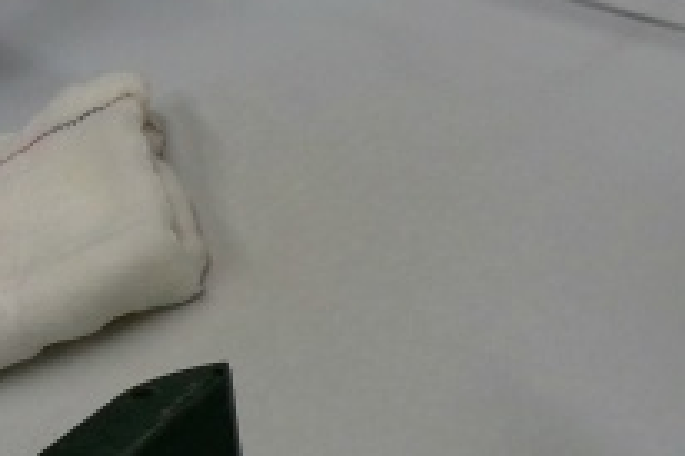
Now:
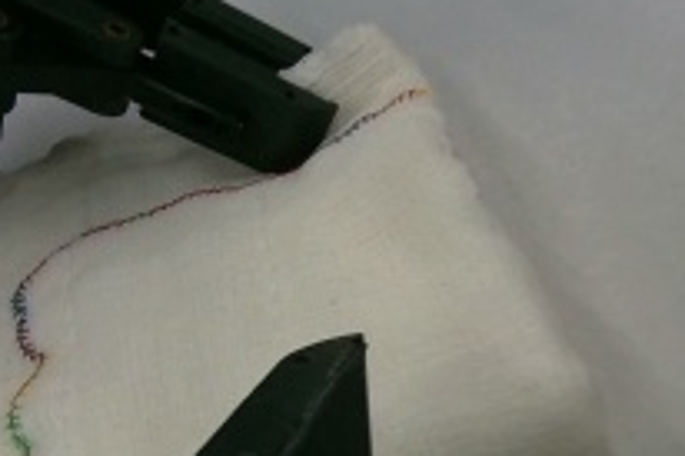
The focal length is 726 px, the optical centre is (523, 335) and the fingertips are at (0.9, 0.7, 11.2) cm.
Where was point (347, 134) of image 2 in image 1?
[80, 120]
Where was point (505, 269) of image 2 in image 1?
[152, 189]
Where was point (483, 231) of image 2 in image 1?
[144, 170]
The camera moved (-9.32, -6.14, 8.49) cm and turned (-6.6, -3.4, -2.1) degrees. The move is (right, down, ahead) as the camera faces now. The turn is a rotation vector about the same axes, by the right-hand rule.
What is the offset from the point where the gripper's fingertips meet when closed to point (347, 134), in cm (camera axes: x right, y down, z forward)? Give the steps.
Same point in image 1: (80, 120)
Lens distortion: small
Corrected for the turn = (80, 120) rotated by (6.6, 3.4, 2.1) degrees = (130, 19)
Parallax in x = 130 - 347 = -217 px
Pixels from centre = 130 - 523 = -393 px
Depth = (focal length * move right - pixels from centre * move ahead) / parallax = (726 * (-9.32) - (-393) * 8.49) / (-217) = (-6766.32 - (-3336.57)) / (-217) = -3429.75 / (-217) = 15.8 cm
Right of the camera = (x - centre x) * depth / focal length = (347 - 523) * 15.8 / 726 = -3.8 cm
Down from the camera = (y - centre y) * depth / focal length = (134 - 335) * 15.8 / 726 = -4.4 cm
Offset = (right, down, depth) - fingertips = (-3.8, -4.4, 15.8) - (0.9, 0.7, 11.2) = (-4.7, -5.1, 4.6) cm
Would the fingertips close on that exact spot? no
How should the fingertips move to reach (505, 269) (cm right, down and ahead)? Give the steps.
Same point in image 1: (152, 189)
Lens distortion: small
Corrected for the turn = (152, 189) rotated by (6.6, 3.4, 2.1) degrees = (201, 92)
Parallax in x = 201 - 505 = -304 px
Pixels from centre = 201 - 523 = -322 px
Depth = (focal length * move right - pixels from centre * move ahead) / parallax = (726 * (-9.32) - (-322) * 8.49) / (-304) = (-6766.32 - (-2733.78)) / (-304) = -4032.54 / (-304) = 13.3 cm
Right of the camera = (x - centre x) * depth / focal length = (505 - 523) * 13.3 / 726 = -0.3 cm
Down from the camera = (y - centre y) * depth / focal length = (269 - 335) * 13.3 / 726 = -1.2 cm
Offset = (right, down, depth) - fingertips = (-0.3, -1.2, 13.3) - (0.9, 0.7, 11.2) = (-1.2, -1.9, 2.1) cm
Would the fingertips close on that exact spot? no
